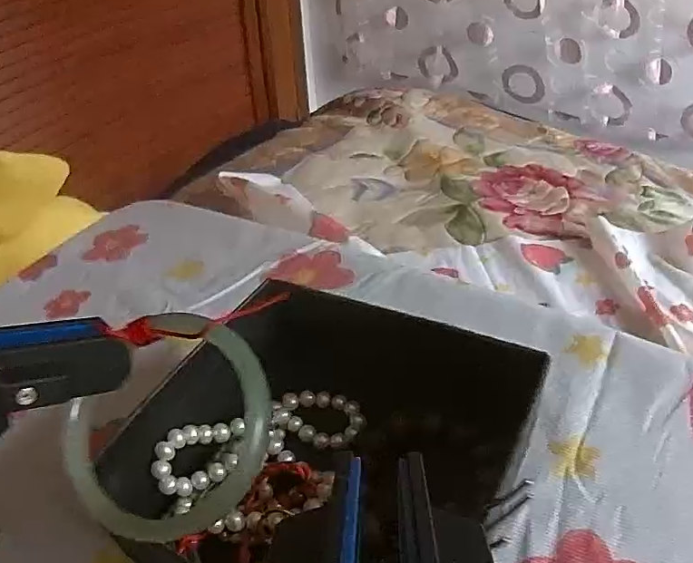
Operator: In this picture, how far from the camera is pixel (333, 323)?
Robot: 9.4 in, roughly.
Operator: farther from camera: pixel (580, 379) or pixel (327, 471)?
Robot: The more distant is pixel (580, 379).
Operator: So which is further, pixel (127, 397) or pixel (88, 556)?
Robot: Probably pixel (127, 397).
Operator: Pixel (609, 453) or pixel (217, 21), which one's closer?
Robot: Closer: pixel (609, 453)
